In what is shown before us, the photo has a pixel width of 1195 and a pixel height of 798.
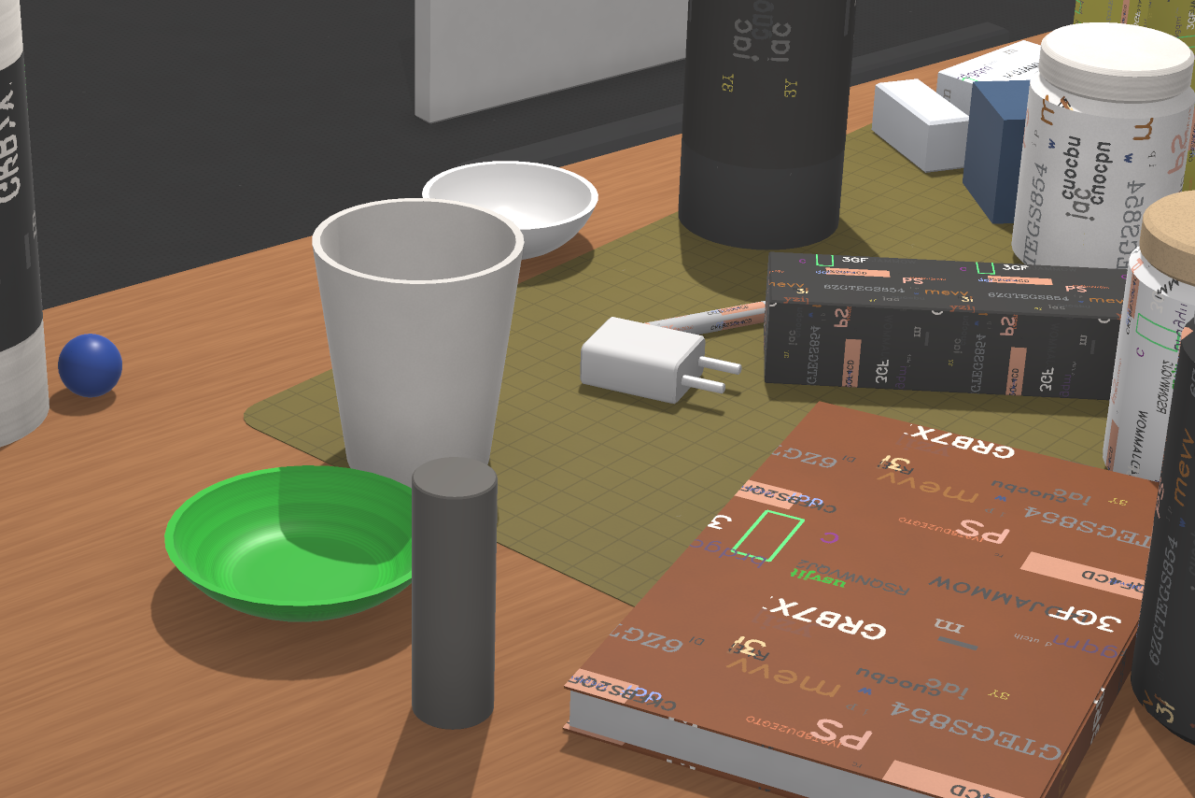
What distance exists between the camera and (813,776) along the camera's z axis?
0.811 metres

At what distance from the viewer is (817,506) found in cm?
94.6

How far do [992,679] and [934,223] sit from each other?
0.417 meters

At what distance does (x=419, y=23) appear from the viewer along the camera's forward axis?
319.0 cm

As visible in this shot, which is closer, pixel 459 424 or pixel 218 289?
pixel 459 424

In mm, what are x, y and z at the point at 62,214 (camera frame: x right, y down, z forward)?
(-609, -210, 2953)

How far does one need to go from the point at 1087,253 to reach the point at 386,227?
1.100 feet

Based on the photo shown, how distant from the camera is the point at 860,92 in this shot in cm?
138.0

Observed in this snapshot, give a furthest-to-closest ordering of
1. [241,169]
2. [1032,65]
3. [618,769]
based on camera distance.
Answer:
[241,169] → [1032,65] → [618,769]

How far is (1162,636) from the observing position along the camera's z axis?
33.07 inches

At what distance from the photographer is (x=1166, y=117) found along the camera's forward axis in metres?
1.124

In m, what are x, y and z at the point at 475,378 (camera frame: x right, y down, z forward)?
(-0.045, -0.007, 0.963)

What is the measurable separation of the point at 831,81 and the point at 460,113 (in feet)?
6.959

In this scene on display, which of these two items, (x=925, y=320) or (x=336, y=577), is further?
(x=925, y=320)

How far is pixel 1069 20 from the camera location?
3.672 meters

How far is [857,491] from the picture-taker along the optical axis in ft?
3.142

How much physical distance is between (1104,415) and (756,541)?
205mm

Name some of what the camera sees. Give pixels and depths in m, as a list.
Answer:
- cup (416,332): 0.941 m
- cylinder (454,591): 0.819 m
